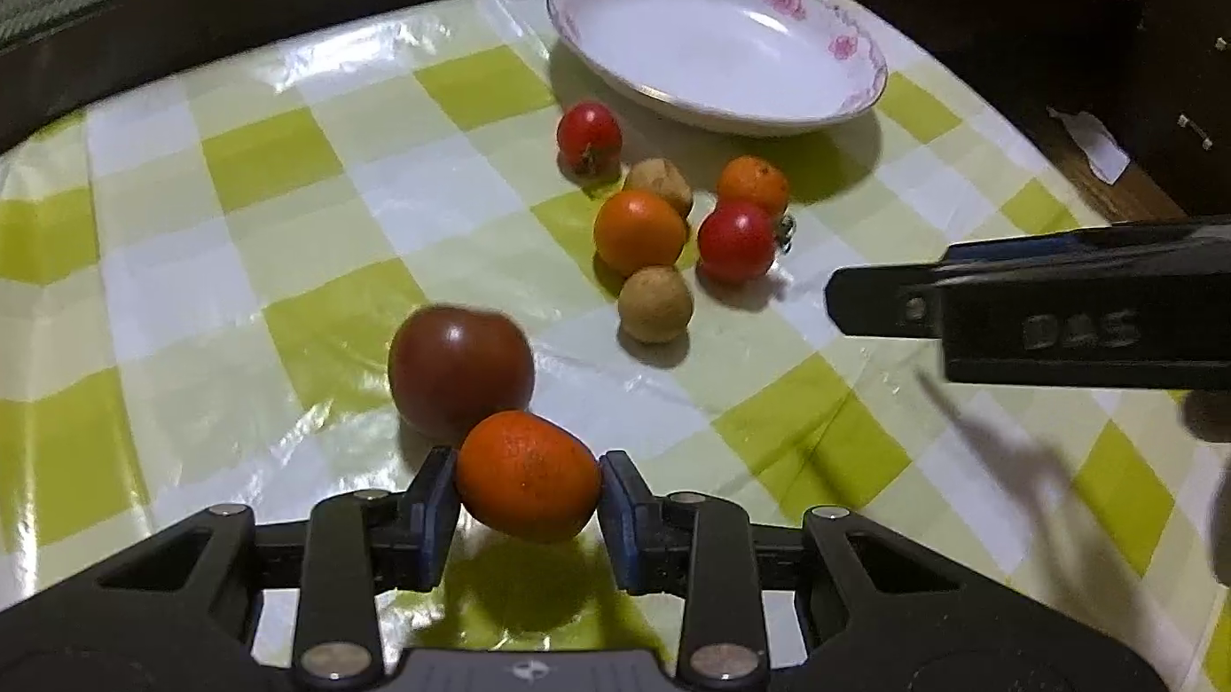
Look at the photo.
distance camera to the small orange near (747, 176) = 25.3 cm.
the orange fruit near (530, 481) est. width = 3.1 cm.
the orange fruit near (530, 481) camera range = 13.1 cm.
